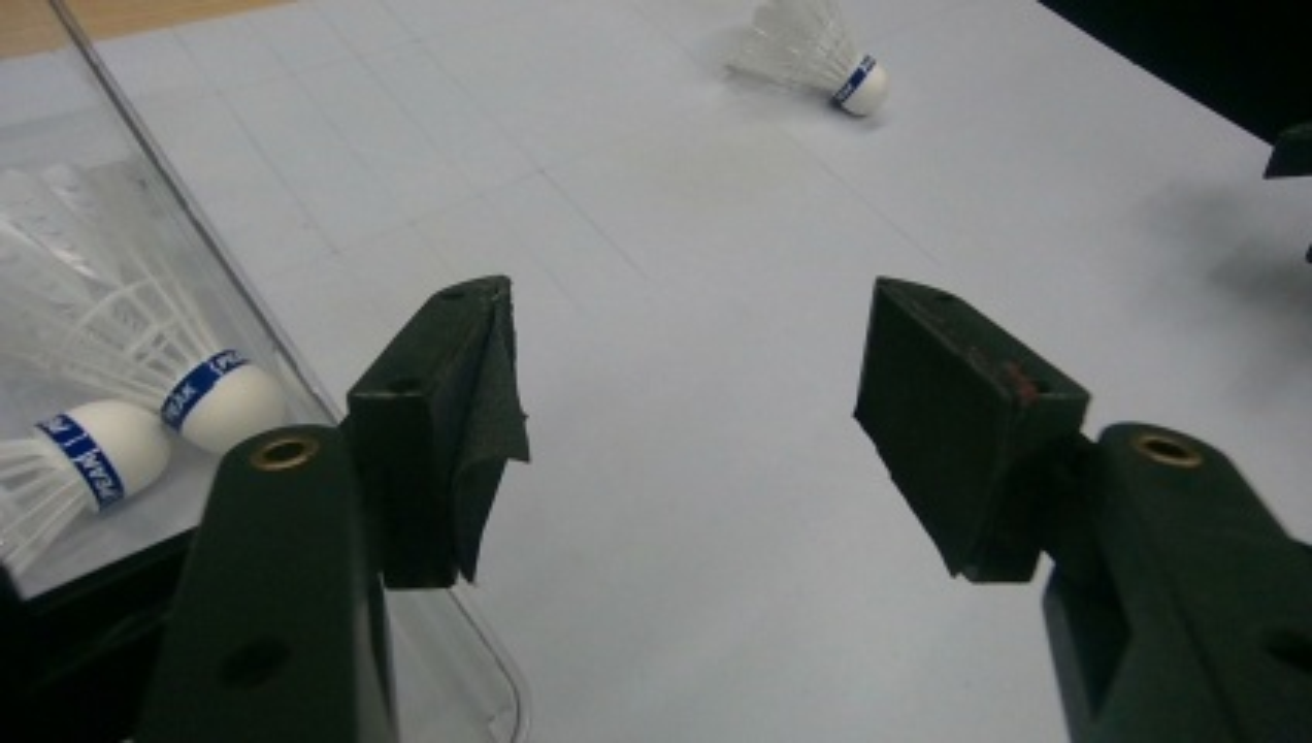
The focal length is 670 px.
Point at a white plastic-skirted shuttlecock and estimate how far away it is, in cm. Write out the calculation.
Position in the image: (94, 456)
Edges: (37, 426), (92, 508)
Span in the image = sqrt((92 - 37)**2 + (508 - 426)**2) = 99 px
Physical span ~ 2.3 cm
Depth = focal length * physical span / span in the image = 670 * 2.3 / 99 = 15.6 cm
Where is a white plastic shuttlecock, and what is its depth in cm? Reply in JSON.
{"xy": [799, 51], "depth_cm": 32.6}
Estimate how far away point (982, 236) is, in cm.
31.6
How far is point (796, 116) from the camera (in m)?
0.343
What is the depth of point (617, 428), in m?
0.226
